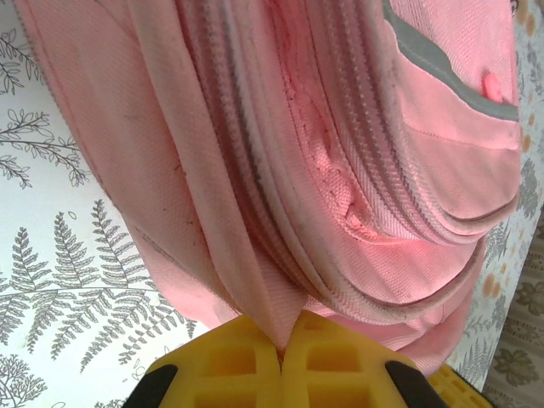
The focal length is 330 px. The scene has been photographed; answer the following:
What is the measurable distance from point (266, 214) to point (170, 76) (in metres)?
0.04

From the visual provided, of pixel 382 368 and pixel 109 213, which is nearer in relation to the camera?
pixel 382 368

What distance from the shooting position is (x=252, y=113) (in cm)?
7.6

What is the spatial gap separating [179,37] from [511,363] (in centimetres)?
81.1

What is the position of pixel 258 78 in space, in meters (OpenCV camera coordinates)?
(-0.004, -0.029, 0.077)

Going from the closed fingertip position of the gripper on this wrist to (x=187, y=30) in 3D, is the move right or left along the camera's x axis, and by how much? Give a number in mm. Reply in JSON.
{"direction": "left", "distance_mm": 21}

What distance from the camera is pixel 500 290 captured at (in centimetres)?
57.5

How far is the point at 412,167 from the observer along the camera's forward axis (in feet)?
0.30

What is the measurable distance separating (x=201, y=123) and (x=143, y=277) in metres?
0.16

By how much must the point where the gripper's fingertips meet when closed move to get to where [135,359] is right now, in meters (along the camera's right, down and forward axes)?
(-0.092, 0.066, 0.119)

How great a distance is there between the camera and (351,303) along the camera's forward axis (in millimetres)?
89

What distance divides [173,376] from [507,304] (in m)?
0.72

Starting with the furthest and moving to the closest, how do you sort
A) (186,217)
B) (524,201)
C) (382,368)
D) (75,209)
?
(524,201) → (75,209) → (186,217) → (382,368)

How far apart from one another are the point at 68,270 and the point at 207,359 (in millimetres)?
152

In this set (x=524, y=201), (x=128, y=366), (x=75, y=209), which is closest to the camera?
(x=75, y=209)

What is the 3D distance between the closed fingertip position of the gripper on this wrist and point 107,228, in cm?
13.9

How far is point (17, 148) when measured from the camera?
6.30 inches

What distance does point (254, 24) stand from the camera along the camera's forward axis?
76 mm

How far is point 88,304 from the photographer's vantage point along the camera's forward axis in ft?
0.62

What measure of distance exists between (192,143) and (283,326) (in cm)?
4.7

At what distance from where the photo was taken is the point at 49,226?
173mm

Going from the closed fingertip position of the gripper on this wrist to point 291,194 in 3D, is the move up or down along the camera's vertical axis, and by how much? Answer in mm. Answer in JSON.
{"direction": "up", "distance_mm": 37}

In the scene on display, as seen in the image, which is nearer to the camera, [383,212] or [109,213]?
[383,212]

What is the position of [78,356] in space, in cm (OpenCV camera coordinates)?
(-11.5, 8.9, 19.2)

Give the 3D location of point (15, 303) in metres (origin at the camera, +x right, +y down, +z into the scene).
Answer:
(-0.134, 0.051, 0.170)

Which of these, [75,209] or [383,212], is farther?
[75,209]

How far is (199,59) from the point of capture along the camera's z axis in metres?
0.07
